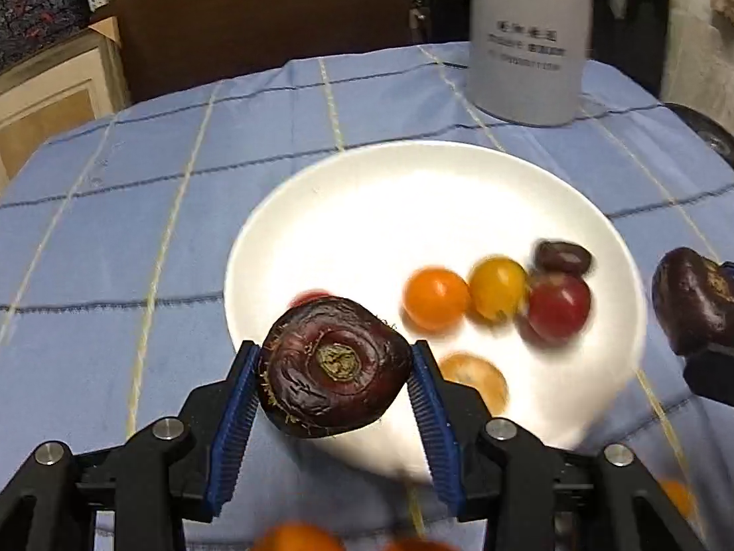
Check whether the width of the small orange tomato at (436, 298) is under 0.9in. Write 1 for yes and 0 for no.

0

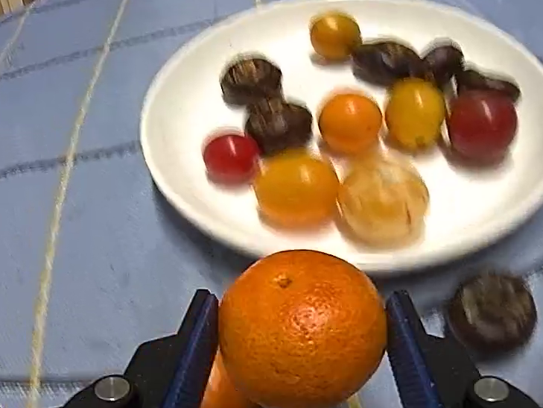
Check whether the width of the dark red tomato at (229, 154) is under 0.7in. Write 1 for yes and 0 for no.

0

